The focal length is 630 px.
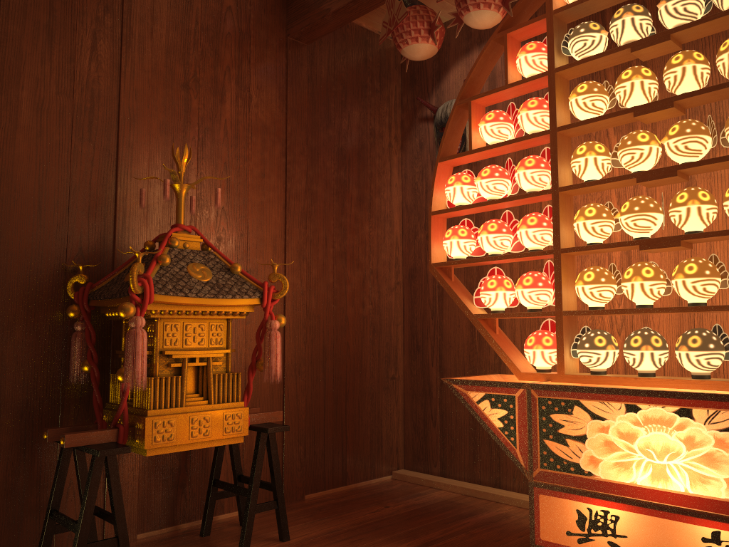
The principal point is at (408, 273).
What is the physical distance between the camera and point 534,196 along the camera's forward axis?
7.60 ft

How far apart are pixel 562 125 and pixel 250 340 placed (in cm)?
165

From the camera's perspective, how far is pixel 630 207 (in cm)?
205

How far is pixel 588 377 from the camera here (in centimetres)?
212

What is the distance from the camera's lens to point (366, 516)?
2.75 m

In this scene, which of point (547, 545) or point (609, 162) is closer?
point (547, 545)

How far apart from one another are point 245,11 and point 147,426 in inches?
78.8

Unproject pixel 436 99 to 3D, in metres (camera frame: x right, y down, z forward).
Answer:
(0.16, -0.98, 3.55)

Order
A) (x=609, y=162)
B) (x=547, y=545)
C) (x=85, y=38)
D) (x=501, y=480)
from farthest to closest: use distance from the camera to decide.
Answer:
(x=501, y=480)
(x=85, y=38)
(x=609, y=162)
(x=547, y=545)

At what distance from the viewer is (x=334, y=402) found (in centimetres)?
322

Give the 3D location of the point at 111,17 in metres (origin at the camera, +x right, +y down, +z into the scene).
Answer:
(-1.20, -1.04, 2.55)

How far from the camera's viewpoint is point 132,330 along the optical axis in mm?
1951

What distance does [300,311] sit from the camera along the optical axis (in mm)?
3099

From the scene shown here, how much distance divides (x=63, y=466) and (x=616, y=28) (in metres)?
2.39

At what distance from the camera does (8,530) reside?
2.16 metres

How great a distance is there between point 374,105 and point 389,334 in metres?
1.30

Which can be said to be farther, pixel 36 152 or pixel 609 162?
pixel 36 152

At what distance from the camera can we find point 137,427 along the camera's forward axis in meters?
2.07

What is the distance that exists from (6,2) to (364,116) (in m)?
1.74

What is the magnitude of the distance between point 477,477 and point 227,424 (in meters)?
1.46

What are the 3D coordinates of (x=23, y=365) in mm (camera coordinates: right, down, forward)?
(-1368, 325, 2233)

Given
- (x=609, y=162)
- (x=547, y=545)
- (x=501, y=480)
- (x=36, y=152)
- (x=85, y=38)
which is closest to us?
(x=547, y=545)

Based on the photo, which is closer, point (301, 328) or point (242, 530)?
point (242, 530)
